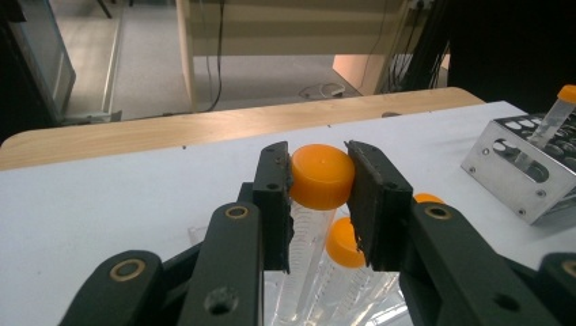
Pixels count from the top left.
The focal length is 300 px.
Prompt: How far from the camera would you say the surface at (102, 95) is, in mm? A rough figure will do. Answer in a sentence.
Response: The camera is separated from the surface at (102, 95) by 1673 mm.

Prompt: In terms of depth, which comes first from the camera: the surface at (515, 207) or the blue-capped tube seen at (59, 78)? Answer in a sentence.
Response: I can't tell, because I don't see any blue-capped tube.

